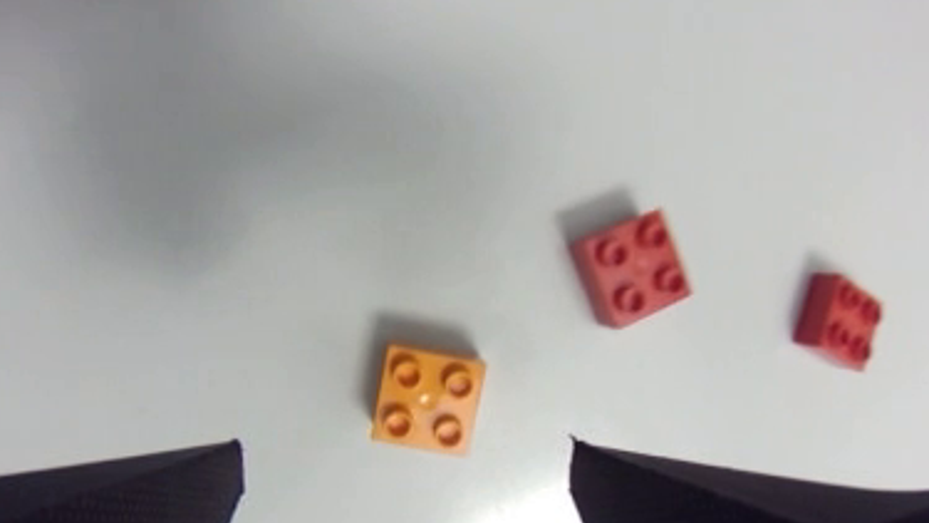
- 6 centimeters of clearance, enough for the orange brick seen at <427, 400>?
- Yes.
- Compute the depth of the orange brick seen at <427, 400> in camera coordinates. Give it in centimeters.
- 17.5 centimeters.
